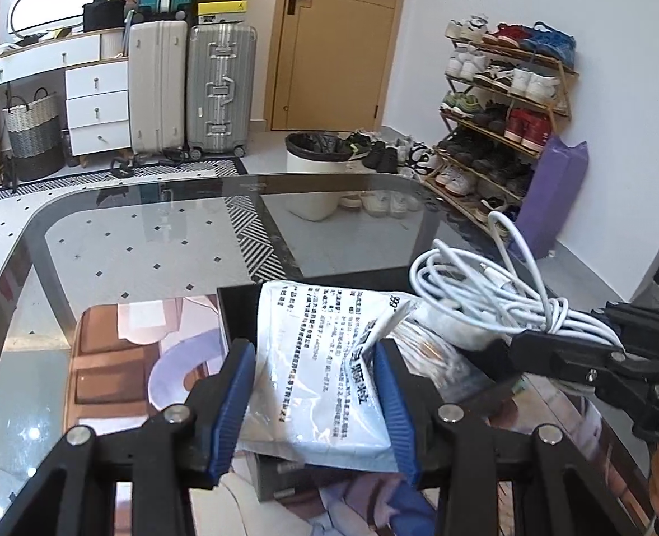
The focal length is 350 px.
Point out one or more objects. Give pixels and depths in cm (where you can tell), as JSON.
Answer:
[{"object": "glass table", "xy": [139, 234]}, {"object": "black open box", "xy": [239, 312], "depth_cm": 22.1}, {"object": "bin", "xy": [318, 166]}, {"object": "printed mat", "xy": [139, 368], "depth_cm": 22.6}, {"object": "white plastic packet", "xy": [323, 363], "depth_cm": 11.9}, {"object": "shoe rack", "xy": [503, 110], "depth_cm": 141.6}]

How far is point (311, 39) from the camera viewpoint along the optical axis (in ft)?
6.418

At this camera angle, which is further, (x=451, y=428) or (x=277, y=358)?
(x=277, y=358)

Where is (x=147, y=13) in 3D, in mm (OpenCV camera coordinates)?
(-879, -1245, 1161)

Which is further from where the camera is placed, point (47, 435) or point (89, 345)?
point (89, 345)

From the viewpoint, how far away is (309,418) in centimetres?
10.7

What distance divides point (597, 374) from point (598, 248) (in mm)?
1583

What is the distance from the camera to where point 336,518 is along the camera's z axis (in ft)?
0.551

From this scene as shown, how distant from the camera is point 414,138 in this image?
228.2 centimetres

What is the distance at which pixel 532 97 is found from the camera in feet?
3.682

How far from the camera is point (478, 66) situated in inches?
52.68

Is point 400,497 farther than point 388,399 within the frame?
Yes

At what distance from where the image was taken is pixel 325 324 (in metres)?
0.129

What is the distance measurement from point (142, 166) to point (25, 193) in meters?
0.687

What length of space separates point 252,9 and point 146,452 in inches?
93.13

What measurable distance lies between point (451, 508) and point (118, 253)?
39.3 cm

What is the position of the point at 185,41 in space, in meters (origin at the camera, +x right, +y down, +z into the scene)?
(-0.695, -1.107, 1.307)

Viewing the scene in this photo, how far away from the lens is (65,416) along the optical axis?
0.174m
